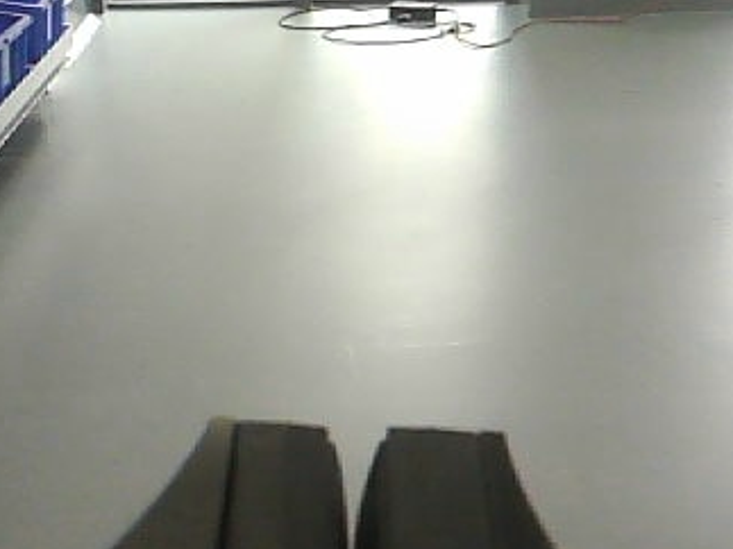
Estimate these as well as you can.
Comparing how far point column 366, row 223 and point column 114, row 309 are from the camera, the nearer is point column 114, row 309.
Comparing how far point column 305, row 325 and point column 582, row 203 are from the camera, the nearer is point column 305, row 325.
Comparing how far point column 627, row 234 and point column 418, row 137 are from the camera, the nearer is point column 627, row 234.
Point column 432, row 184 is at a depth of 2.68 m.
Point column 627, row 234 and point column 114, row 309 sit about 1.08 m from each other.
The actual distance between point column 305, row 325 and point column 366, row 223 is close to 0.49 m.
